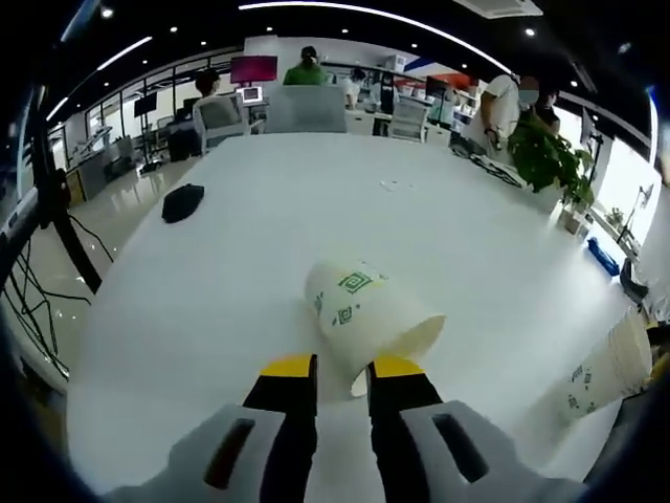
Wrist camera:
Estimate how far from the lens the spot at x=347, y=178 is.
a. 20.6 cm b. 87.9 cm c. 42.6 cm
c
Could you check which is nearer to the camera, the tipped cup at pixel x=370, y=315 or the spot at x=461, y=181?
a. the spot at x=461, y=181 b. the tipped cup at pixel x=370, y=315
b
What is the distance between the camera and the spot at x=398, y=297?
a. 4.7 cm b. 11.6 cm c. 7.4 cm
b
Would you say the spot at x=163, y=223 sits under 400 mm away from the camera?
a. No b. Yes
b
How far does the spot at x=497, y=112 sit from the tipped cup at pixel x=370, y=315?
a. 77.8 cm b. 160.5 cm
b
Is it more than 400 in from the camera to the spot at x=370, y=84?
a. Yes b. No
b
